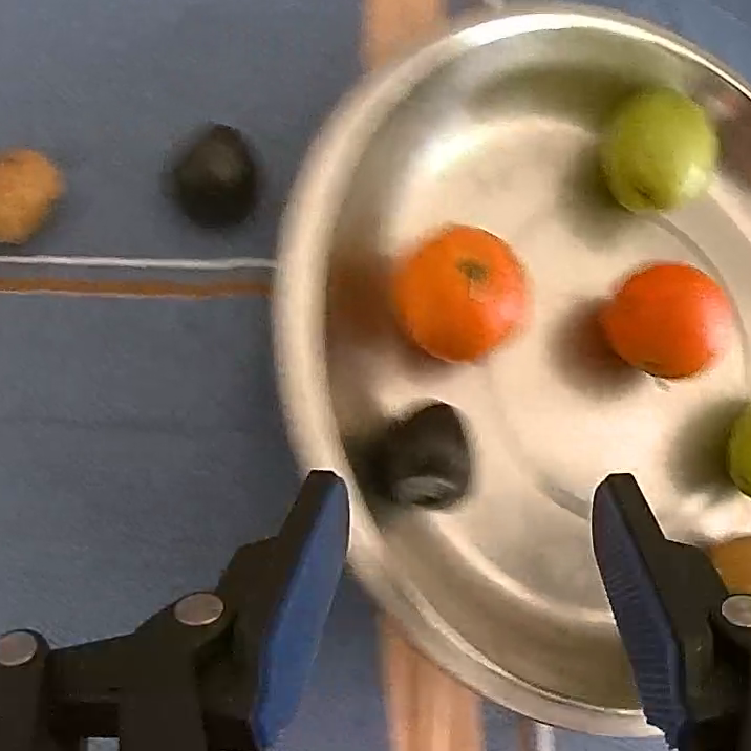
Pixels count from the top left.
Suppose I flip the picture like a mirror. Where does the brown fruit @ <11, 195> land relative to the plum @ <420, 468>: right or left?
Right
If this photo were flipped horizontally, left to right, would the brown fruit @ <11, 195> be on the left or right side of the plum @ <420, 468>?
Right
